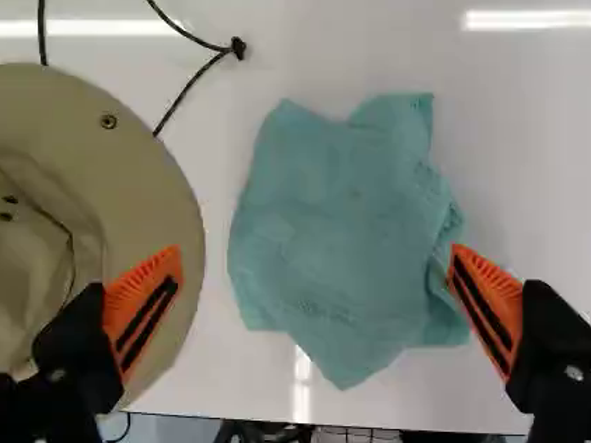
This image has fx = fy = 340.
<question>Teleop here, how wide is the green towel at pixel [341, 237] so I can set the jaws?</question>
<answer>Approx. 7.0 inches.</answer>
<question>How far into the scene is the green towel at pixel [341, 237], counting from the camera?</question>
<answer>Approx. 9.3 inches.</answer>
